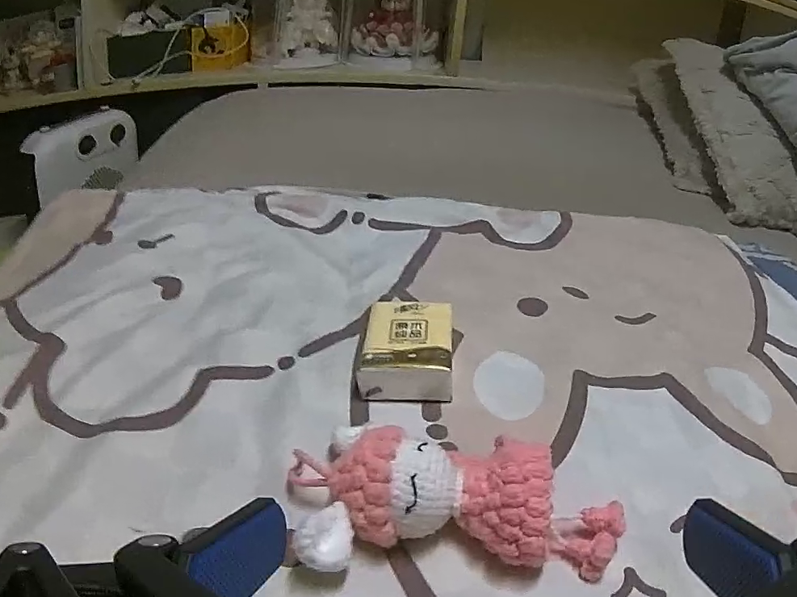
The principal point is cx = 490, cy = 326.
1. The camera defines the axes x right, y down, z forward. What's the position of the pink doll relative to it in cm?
(-3.9, 5.1, 24.8)
